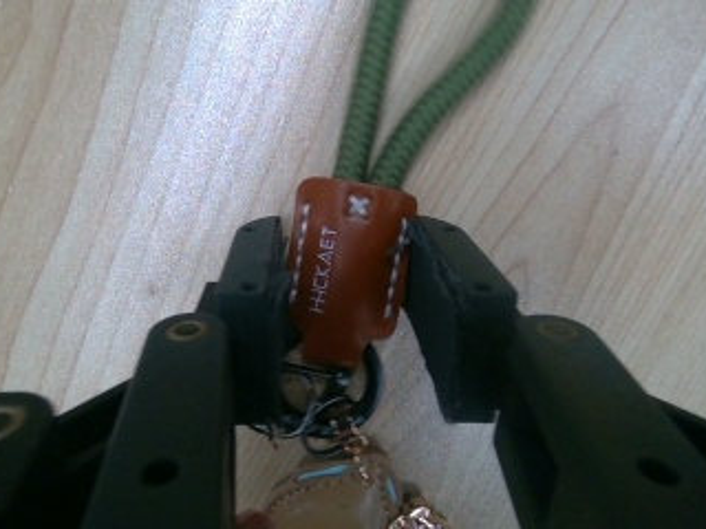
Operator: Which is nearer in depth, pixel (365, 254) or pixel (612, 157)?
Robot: Pixel (365, 254).
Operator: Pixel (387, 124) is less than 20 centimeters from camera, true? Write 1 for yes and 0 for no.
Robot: 1
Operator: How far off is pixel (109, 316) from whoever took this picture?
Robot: 11.0 centimeters.
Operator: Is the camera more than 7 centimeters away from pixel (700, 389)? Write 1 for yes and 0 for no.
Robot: 1
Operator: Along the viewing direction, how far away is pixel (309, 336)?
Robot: 9.4 centimeters.
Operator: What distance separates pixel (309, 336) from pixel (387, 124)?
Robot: 5.1 centimeters.
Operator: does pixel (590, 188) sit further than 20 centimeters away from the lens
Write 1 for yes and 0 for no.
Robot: 0
